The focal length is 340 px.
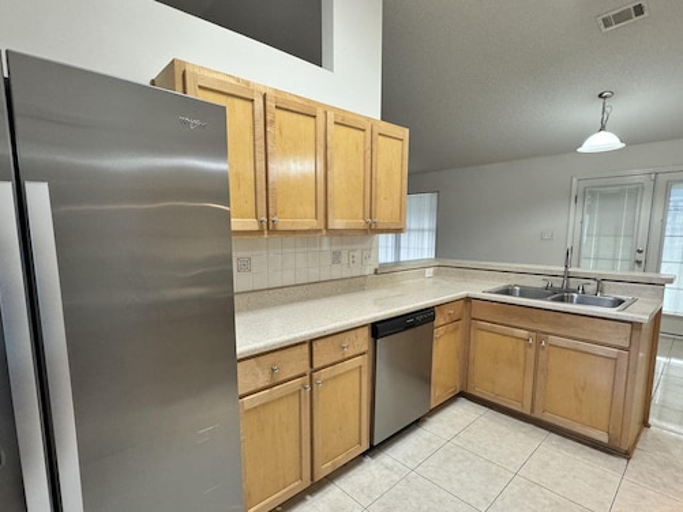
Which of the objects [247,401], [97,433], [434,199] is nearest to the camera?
[97,433]

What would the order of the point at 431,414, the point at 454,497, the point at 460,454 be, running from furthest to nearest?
1. the point at 431,414
2. the point at 460,454
3. the point at 454,497

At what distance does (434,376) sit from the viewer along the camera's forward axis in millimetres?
2394

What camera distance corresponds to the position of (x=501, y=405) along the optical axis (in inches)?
100.0

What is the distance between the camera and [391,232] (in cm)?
248

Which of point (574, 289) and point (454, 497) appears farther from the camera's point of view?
point (574, 289)

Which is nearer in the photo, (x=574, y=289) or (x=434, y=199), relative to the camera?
(x=574, y=289)

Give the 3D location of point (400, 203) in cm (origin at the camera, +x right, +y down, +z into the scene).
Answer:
(41, -36, 245)

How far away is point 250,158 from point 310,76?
84cm

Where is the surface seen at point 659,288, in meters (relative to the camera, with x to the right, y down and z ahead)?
(2.16, 0.23, 2.42)

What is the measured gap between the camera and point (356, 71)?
237cm

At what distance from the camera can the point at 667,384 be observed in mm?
3098

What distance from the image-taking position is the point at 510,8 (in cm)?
260

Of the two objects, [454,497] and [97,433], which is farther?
[454,497]

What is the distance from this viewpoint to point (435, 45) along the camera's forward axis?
3060mm

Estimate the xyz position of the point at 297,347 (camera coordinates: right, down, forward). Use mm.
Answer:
(-208, 431, 1532)

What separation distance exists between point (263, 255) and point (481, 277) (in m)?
2.12

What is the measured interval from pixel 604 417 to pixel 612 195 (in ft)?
12.3

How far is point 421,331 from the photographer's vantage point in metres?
2.17

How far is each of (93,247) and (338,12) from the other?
2128 millimetres

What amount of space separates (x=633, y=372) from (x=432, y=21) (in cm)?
279

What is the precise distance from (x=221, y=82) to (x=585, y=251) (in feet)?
17.5

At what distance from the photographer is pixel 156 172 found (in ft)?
3.00
